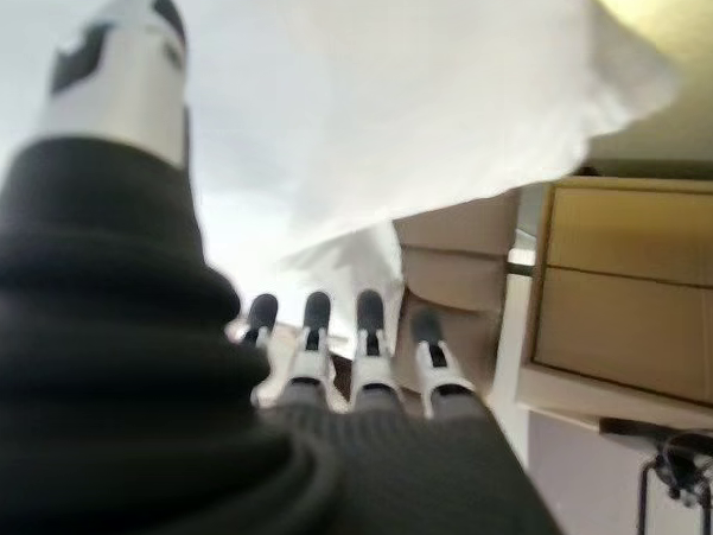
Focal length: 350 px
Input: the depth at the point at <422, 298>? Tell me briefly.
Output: Approximately 690mm.
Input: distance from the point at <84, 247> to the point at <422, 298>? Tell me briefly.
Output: Close to 668mm.
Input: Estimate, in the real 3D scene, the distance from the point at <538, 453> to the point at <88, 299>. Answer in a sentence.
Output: It's about 889mm.
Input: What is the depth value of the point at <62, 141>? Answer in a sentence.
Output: The depth is 51mm.
